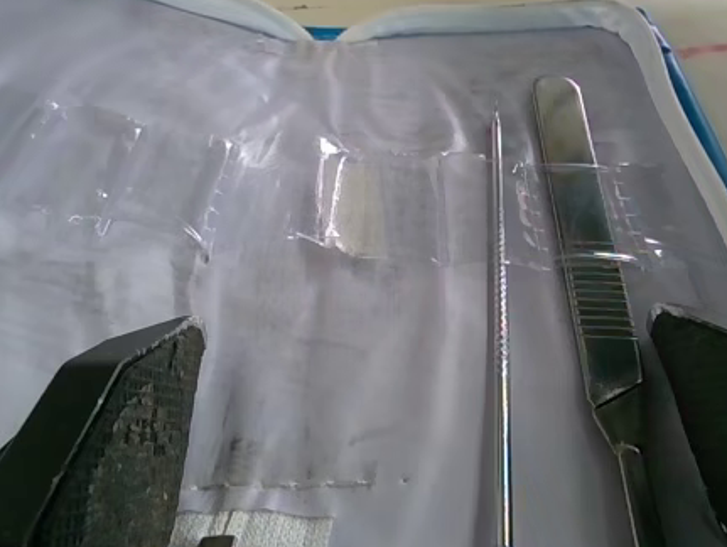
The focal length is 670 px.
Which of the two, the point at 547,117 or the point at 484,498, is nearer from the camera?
the point at 484,498

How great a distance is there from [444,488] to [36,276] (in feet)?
0.24

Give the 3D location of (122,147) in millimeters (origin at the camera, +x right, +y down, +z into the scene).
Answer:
(-48, -25, 132)

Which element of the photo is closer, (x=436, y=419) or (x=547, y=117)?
(x=436, y=419)

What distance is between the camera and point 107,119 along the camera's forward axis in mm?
139

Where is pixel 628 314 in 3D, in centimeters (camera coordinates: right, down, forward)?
(4.1, 0.6, 10.3)

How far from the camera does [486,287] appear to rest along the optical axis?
0.11m

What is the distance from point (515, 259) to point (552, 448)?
0.114 feet

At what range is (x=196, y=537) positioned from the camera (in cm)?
8.4

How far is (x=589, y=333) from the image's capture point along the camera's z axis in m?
0.10

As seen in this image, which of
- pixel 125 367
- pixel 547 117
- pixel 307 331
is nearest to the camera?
pixel 125 367

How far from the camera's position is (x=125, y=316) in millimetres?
106

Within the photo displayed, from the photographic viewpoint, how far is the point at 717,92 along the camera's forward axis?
153 mm

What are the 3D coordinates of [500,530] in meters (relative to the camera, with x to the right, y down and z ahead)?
(0.017, 0.032, 0.083)

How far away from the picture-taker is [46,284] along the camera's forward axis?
10.9cm

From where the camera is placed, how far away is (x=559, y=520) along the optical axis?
0.08 m

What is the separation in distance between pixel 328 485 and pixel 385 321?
2.8cm

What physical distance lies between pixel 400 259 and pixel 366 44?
0.246 feet

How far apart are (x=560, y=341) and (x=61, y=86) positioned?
122mm

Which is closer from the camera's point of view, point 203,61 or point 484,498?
point 484,498

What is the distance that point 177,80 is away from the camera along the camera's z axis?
0.497ft

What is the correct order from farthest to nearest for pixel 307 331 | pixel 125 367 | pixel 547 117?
pixel 547 117
pixel 307 331
pixel 125 367

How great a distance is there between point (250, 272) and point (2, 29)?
109mm
